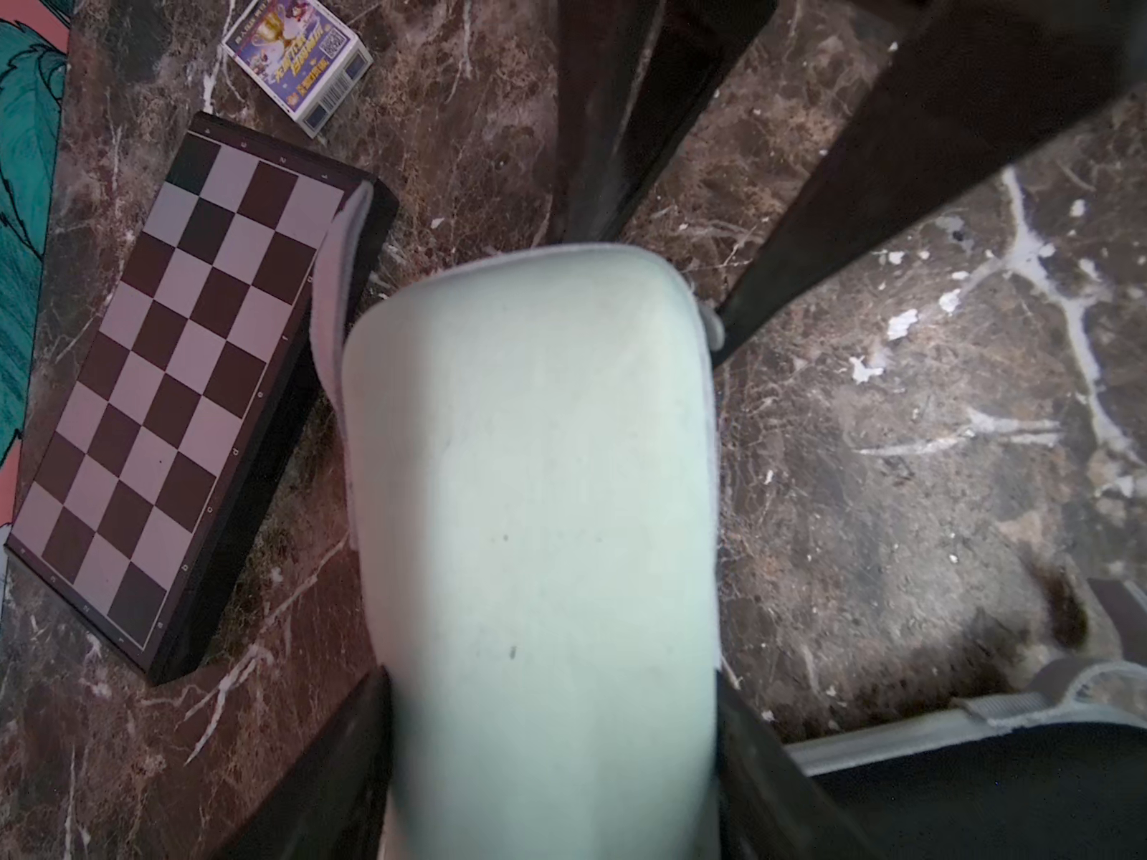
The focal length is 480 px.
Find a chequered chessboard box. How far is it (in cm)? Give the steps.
Position in the image: (196, 386)
Edge pixels: (92, 625), (299, 149)
Size in the image = √((299 − 92)² + (625 − 149)²) = 519 px
Actual size ≈ 28.0 cm
Distance from the camera = focal length × actual size / size in the image = 480 × 28.0 / 519 = 25.9 cm
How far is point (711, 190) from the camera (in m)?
0.24
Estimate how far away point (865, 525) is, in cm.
20.5
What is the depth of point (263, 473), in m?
0.27
